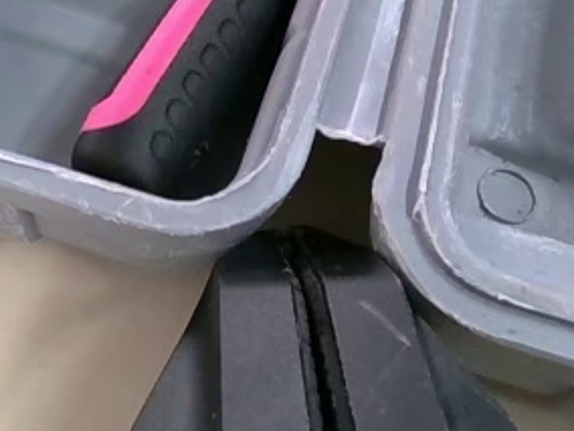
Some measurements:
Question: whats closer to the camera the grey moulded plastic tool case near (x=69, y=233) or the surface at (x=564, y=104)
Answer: The grey moulded plastic tool case near (x=69, y=233) is nearer.

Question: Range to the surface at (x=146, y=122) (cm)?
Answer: 8.5 centimeters, roughly.

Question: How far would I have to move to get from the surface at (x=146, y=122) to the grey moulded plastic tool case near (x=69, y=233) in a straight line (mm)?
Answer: Just about 15 millimeters.

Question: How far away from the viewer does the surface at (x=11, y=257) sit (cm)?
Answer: About 10.3 centimeters.

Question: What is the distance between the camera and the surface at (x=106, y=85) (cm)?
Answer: I'd estimate 10.5 centimeters.

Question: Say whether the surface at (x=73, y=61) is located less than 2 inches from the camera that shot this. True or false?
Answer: false

